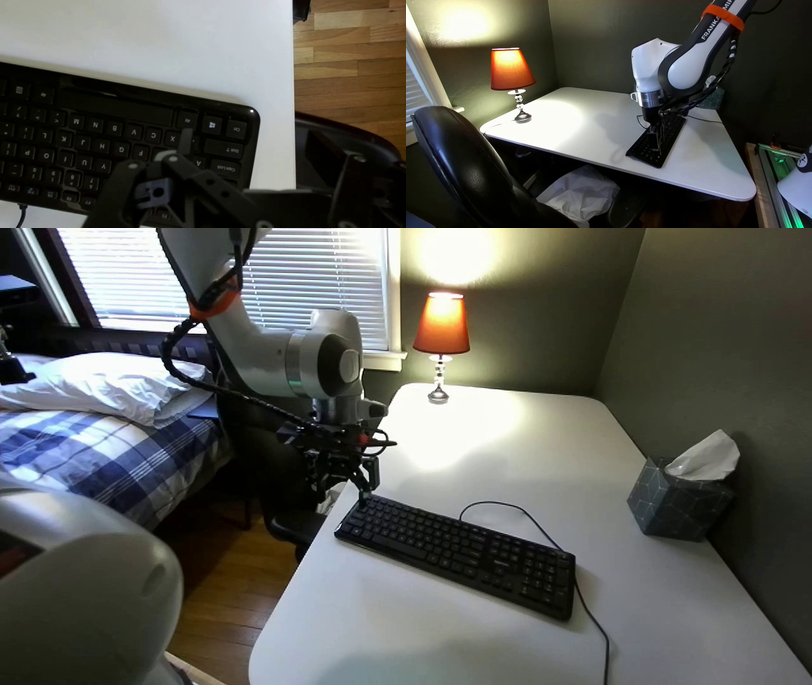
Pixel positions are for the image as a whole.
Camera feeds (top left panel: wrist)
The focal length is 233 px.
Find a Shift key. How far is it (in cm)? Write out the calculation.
Pixel: (223, 148)
Endpoints: (204, 145), (242, 152)
Span in the image = √((242 - 204)² + (152 - 145)²) = 39 px
Physical span ≈ 3.8 cm
Distance = focal length · physical span / span in the image = 233 · 3.8 / 39 = 22.7 cm
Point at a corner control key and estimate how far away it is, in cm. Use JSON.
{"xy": [236, 129], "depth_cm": 22.6}
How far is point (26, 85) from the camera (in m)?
0.226
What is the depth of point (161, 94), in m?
0.226
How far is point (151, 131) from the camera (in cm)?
22.5
